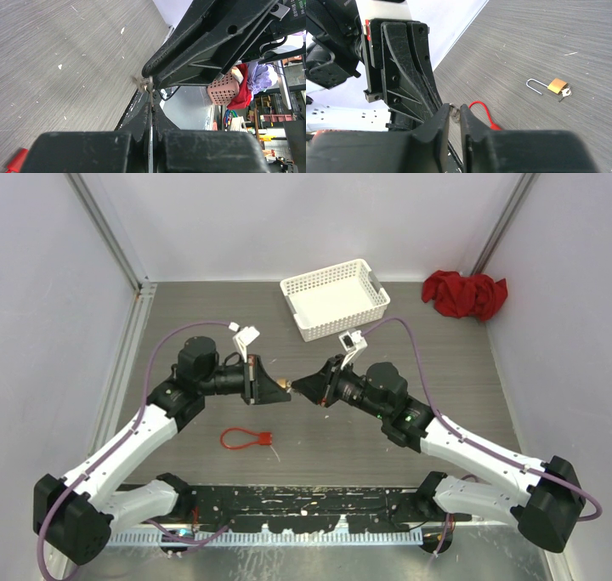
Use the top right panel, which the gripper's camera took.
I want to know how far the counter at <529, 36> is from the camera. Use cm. around 44 centimeters
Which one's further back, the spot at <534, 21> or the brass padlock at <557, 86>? the spot at <534, 21>
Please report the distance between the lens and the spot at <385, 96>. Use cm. around 18 centimeters
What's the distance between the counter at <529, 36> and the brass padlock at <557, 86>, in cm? around 18 centimeters
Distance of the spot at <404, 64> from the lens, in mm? around 160 millimeters
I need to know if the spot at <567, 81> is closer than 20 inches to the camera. yes
